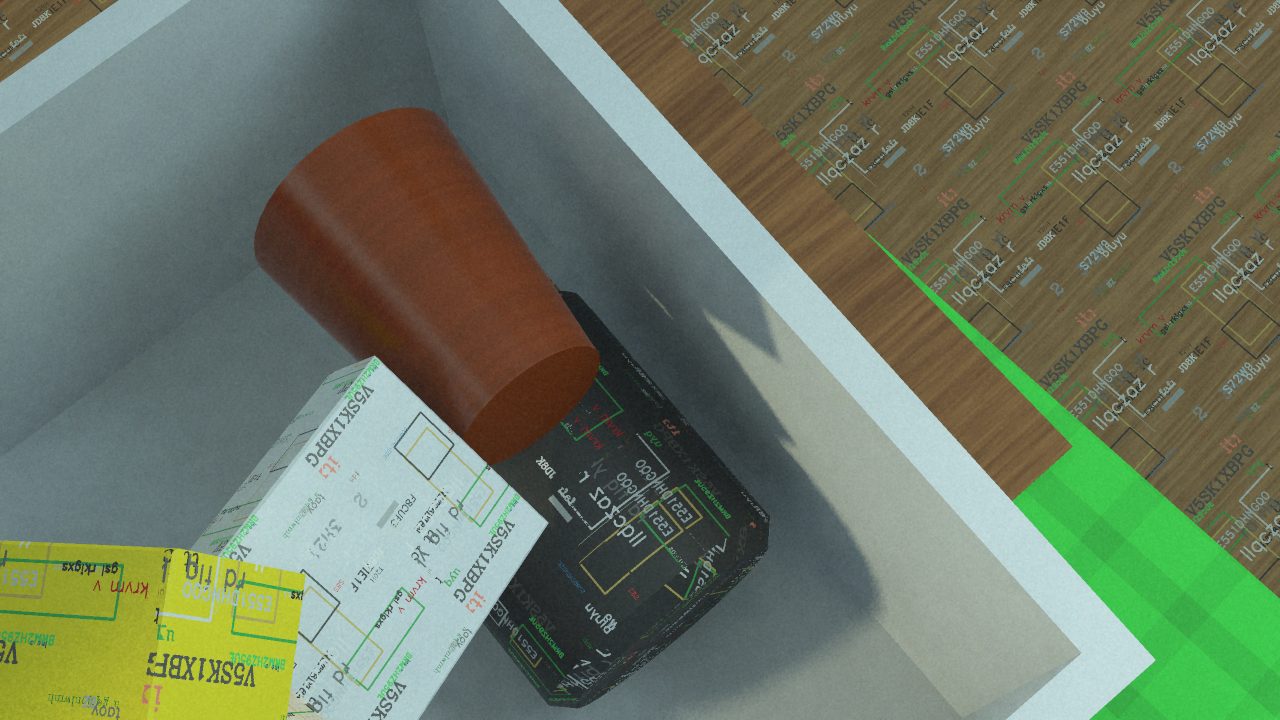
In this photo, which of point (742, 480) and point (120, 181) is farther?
point (742, 480)

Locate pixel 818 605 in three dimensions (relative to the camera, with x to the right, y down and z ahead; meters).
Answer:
(0.060, 0.082, 0.579)

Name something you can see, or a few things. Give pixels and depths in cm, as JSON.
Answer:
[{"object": "cup", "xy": [427, 279], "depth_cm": 45.8}]

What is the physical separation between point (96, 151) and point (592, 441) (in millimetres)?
163

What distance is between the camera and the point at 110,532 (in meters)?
0.589

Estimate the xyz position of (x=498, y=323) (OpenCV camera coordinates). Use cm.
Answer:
(-3.7, -1.0, 45.5)

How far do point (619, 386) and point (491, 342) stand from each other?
3.04 inches

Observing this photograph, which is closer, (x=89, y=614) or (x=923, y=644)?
(x=89, y=614)

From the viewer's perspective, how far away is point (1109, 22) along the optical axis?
5.219 feet

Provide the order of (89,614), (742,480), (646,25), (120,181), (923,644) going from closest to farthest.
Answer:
1. (89,614)
2. (120,181)
3. (923,644)
4. (742,480)
5. (646,25)

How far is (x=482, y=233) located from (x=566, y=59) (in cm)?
5.2

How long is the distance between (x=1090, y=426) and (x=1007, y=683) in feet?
3.389

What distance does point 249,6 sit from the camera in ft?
1.580

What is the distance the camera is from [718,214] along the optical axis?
0.441 metres

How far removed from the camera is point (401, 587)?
0.437m

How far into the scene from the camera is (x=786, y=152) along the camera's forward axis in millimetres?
630

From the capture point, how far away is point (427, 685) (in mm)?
436

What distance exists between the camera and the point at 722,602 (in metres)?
0.580
